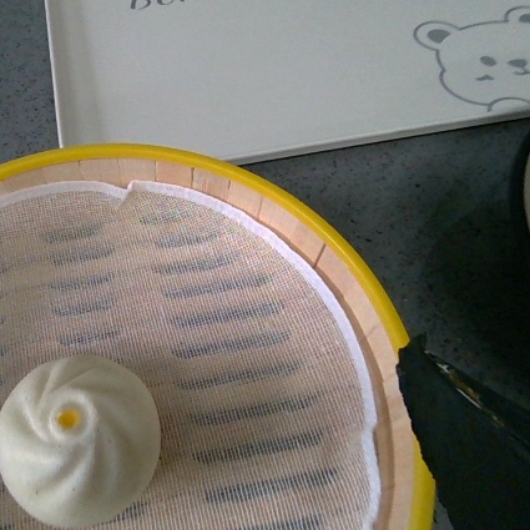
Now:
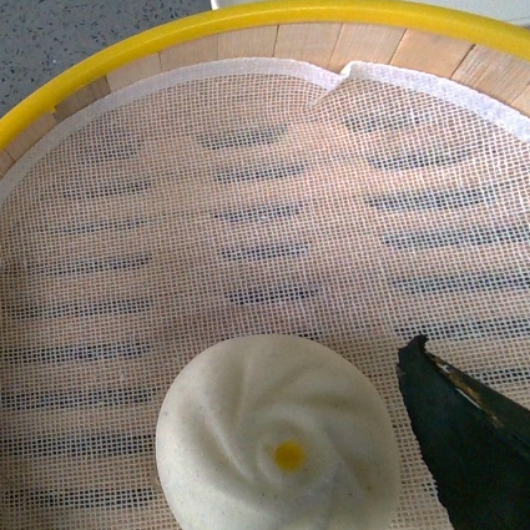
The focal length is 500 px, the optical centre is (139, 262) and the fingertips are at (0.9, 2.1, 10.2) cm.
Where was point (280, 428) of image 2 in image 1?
[63, 403]
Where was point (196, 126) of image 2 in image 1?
[38, 227]
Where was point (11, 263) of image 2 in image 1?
out of view
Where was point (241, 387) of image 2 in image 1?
[45, 384]
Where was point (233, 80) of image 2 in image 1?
[60, 196]
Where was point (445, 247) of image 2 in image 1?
[204, 294]
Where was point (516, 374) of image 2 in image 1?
[248, 372]
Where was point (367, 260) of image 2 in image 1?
[153, 307]
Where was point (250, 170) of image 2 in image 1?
[75, 254]
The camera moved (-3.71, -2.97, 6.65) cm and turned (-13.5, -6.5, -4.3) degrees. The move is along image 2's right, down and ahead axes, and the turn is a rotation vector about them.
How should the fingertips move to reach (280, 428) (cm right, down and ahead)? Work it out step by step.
Match in image 1: (63, 403)
Lens distortion: small
Without the rotation = (63, 403) rotated by (13.5, 6.5, 4.3) degrees = (117, 277)
Parallax in x = 117 - 280 = -163 px
Pixels from centre = 117 - 139 = -22 px
Depth = (focal length · move right - pixels from centre · move ahead) / parallax = (500 · (-3.71) - (-22) · 6.65) / (-163) = (-1855 - (-146.3)) / (-163) = -1708.7 / (-163) = 10.5 cm
Right of the camera = (x - centre x) · depth / focal length = (280 - 139) · 10.5 / 500 = 3.0 cm
Down from the camera = (y - centre y) · depth / focal length = (428 - 262) · 10.5 / 500 = 3.5 cm
From the fingertips = (right, down, depth) - fingertips = (3.0, 3.5, 10.5) - (0.9, 2.1, 10.2) = (2.1, 1.4, 0.3) cm
Between the fingers? maybe
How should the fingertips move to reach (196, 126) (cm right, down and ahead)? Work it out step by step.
Match in image 1: (38, 227)
Lens distortion: small
Without the rotation = (38, 227) rotated by (13.5, 6.5, 4.3) degrees = (100, 100)
Parallax in x = 100 - 196 = -96 px
Pixels from centre = 100 - 139 = -39 px
Depth = (focal length · move right - pixels from centre · move ahead) / parallax = (500 · (-3.71) - (-39) · 6.65) / (-96) = (-1855 - (-259.35)) / (-96) = -1595.65 / (-96) = 16.6 cm
Right of the camera = (x - centre x) · depth / focal length = (196 - 139) · 16.6 / 500 = 1.9 cm
Down from the camera = (y - centre y) · depth / focal length = (126 - 262) · 16.6 / 500 = -4.5 cm
From the fingertips = (right, down, depth) - fingertips = (1.9, -4.5, 16.6) - (0.9, 2.1, 10.2) = (1.0, -6.6, 6.4) cm
Between the fingers? no
